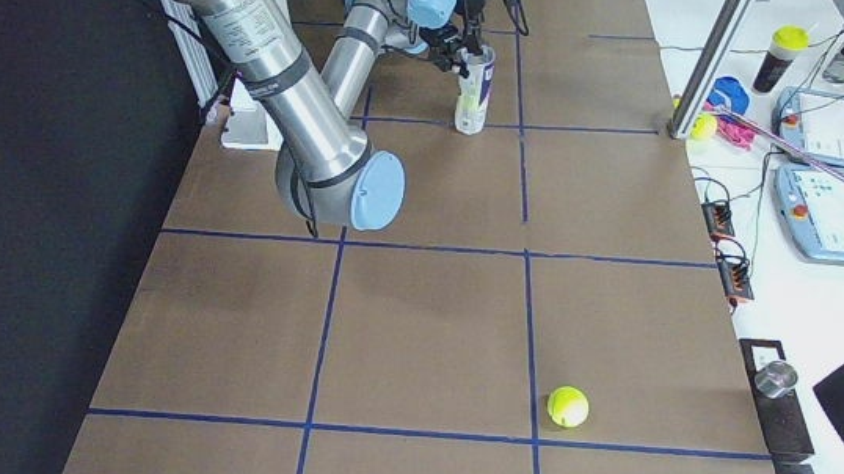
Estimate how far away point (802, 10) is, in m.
1.955
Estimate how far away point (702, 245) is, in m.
1.250
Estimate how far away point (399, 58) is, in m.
1.620
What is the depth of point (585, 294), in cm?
118.1
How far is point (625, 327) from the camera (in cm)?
113.7
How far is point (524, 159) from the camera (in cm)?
139.8
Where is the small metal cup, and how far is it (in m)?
(775, 379), 1.081 m
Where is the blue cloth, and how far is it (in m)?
(725, 91), 1.674 m
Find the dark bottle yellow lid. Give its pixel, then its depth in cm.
(788, 40), 156.1 cm
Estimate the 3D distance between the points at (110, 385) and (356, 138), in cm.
66.7
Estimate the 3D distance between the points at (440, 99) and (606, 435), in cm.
93.3
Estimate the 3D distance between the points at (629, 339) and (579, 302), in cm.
11.9
